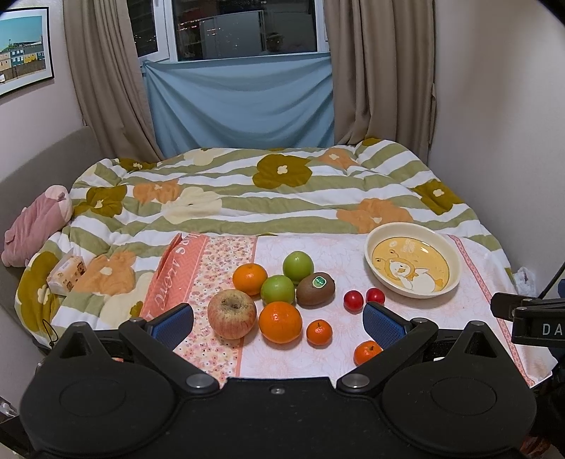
Prompt: To focus on the small packet at (x=65, y=272) instead of the apple at (x=231, y=313), should a photographer set the lens nearer or farther?
Response: farther

Prompt: To guard the apple at (x=231, y=313) against a sideways collision with the small packet at (x=65, y=272), on which side of the apple at (x=231, y=313) should a bumper go, right or left?
Response: left

Prompt: If the apple at (x=231, y=313) and the small packet at (x=65, y=272) swapped places, on which side of the small packet at (x=65, y=272) would the apple at (x=231, y=313) then be in the image, right or left?
Response: left

